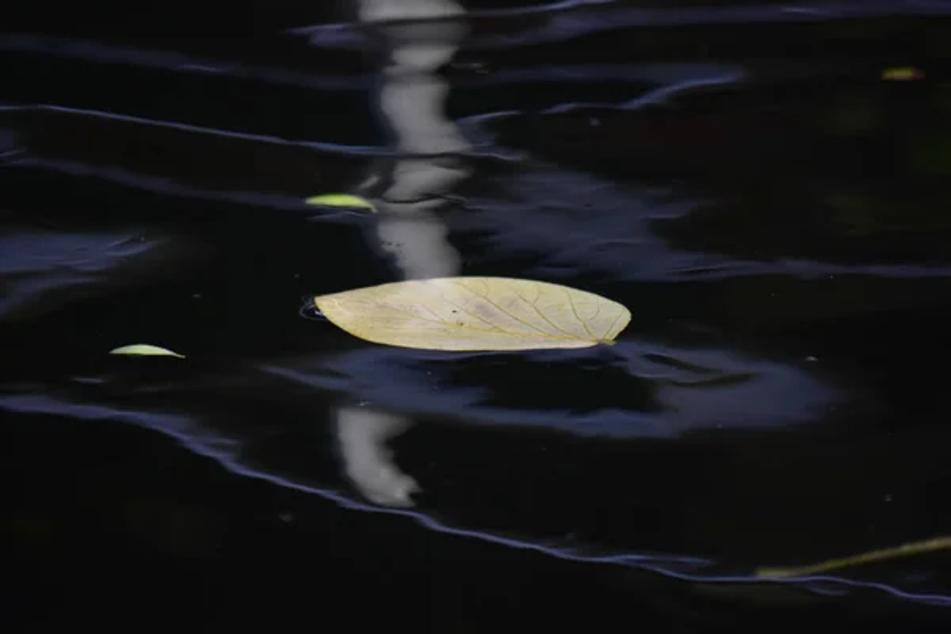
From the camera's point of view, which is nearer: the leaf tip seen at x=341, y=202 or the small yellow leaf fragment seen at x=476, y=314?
Going with the small yellow leaf fragment.

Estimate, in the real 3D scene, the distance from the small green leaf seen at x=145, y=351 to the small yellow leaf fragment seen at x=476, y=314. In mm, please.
I get 99 millimeters.

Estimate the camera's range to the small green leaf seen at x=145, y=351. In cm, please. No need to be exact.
I'd say 55 centimeters.

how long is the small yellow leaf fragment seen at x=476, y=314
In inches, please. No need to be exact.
It's about 4 inches long.

